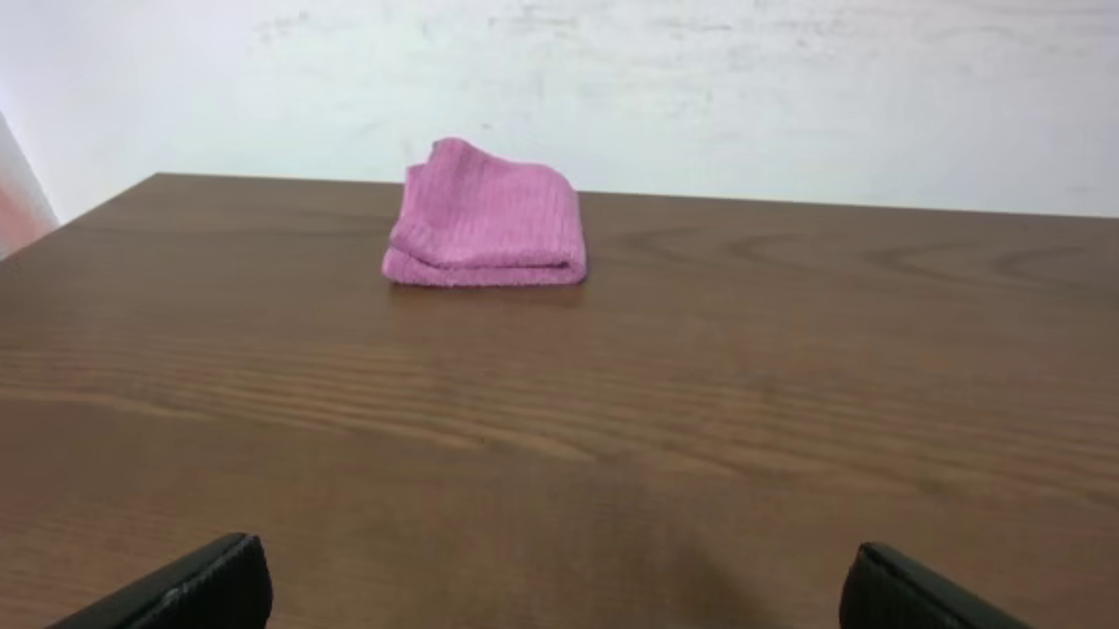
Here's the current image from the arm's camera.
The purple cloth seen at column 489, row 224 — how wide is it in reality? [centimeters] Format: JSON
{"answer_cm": 13.5}
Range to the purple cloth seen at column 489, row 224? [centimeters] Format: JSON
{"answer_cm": 48.5}
